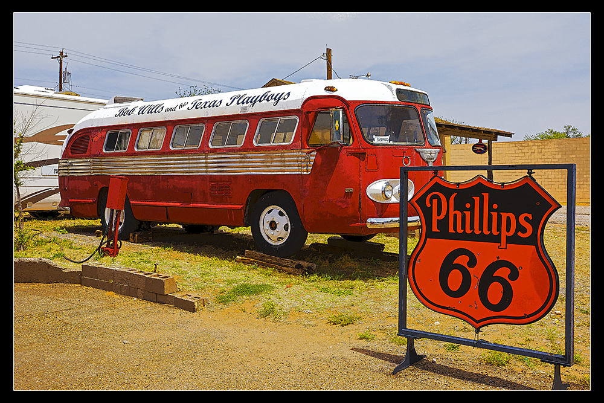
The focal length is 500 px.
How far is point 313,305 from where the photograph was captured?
6.30m

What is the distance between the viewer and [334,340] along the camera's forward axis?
5035 mm

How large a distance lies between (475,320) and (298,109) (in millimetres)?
5008

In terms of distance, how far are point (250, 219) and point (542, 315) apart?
5.80 meters

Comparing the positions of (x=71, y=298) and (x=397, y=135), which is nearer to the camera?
(x=71, y=298)

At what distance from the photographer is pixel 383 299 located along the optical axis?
6.55 metres

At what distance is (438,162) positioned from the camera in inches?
324

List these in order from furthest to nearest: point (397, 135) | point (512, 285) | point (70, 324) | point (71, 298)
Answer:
point (397, 135), point (71, 298), point (70, 324), point (512, 285)

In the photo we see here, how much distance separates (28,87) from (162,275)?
11.6 m

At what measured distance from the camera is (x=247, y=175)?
8.81 meters

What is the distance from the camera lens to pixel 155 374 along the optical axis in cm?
421

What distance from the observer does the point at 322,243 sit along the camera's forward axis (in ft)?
35.1

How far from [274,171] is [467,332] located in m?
4.29

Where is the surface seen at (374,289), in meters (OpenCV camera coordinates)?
(1.02, 1.25, 7.06)

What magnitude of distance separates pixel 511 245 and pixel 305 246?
6.85 metres

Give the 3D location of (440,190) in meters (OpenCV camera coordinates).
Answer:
(1.21, -0.10, 4.36)

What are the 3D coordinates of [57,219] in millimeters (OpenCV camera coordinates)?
(-8075, 597, 16391)

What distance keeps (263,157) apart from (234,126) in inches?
40.2

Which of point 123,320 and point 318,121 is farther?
point 318,121

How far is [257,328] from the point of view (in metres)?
5.45

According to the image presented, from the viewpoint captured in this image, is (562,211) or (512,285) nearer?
(512,285)

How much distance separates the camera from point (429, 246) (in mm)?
4367

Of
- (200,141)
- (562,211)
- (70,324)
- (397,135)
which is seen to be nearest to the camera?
(70,324)
